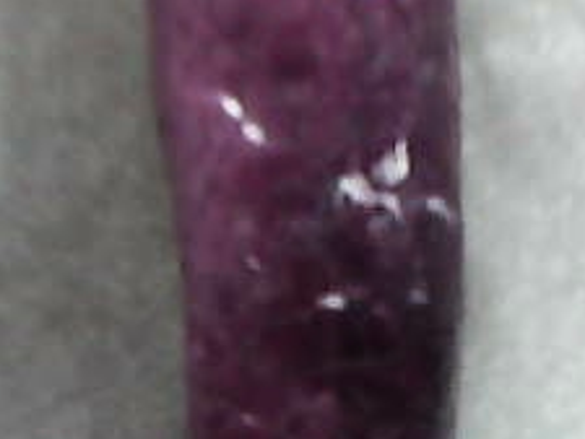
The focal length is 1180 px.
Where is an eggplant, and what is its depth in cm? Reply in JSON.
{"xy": [315, 297], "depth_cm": 13.5}
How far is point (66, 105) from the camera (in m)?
0.18
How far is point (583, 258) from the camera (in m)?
0.18
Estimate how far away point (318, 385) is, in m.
0.14
